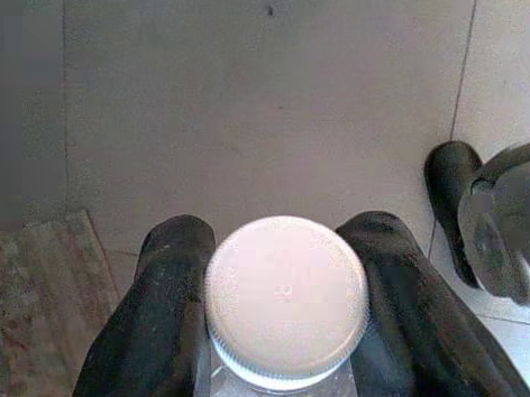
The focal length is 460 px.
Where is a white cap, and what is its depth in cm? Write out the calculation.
Location: (286, 285)
Edges: (286, 217), (286, 389)
Size in the image = 389 - 217 = 172 px
True size: about 3.0 cm
Distance from the camera = focal length * true size / size in the image = 460 * 3.0 / 172 = 8.0 cm
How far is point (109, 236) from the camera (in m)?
0.830
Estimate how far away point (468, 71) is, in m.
0.608
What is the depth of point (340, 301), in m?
0.074
